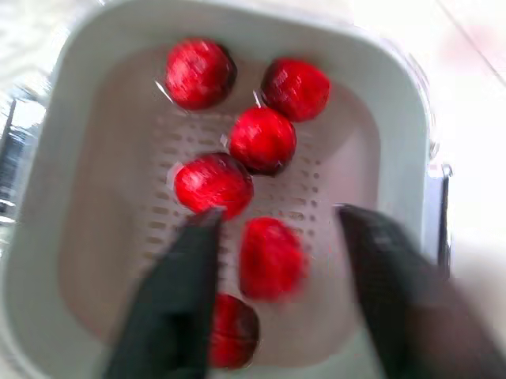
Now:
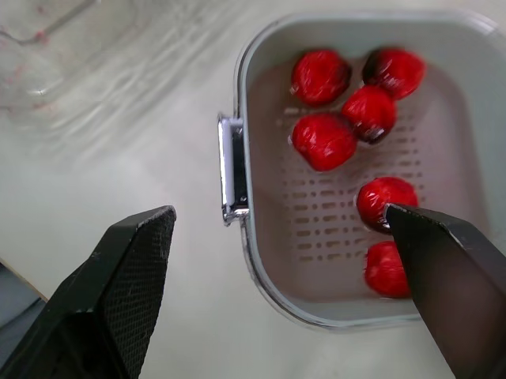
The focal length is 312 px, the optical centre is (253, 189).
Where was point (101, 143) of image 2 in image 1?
out of view
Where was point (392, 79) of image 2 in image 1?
[287, 97]
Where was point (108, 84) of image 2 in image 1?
out of view
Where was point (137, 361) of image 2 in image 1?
on the gripper
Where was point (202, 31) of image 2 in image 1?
out of view
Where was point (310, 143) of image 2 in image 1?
moved
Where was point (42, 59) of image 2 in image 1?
out of view
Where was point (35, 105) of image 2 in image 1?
out of view
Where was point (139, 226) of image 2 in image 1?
on the gripper
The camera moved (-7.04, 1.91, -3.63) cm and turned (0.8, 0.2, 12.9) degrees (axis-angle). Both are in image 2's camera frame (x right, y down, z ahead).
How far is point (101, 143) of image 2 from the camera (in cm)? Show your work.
Match in image 1: out of view, so can't triangulate
Depth by eye ≈ 21.0 cm
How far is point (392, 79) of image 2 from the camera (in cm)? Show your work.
Match in image 1: (287, 97)
Lens distortion: small
Corrected for the turn = (287, 97) rotated by (-0.8, -0.2, -12.9) degrees = (265, 97)
Disparity in x = 265 - 392 = -127 px
Pixels from centre = 265 - 253 = 12 px
Depth = (focal length · move right - pixels from centre · move ahead) / disparity = (312 · (-7.04) - 12 · (-3.63)) / (-127) = (-2196.48 - (-43.56)) / (-127) = -2152.92 / (-127) = 17.0 cm
